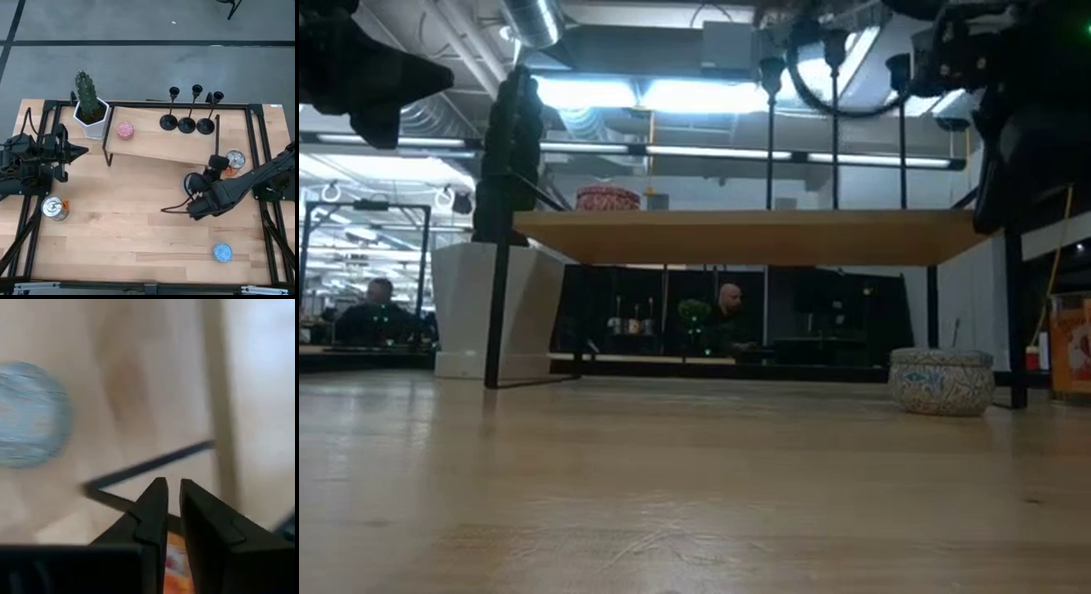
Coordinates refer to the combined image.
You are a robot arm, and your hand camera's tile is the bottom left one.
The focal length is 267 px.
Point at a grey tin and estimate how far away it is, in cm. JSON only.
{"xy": [11, 415], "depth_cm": 18.2}
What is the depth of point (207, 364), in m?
0.313
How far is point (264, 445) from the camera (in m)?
0.409
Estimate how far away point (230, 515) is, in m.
0.073
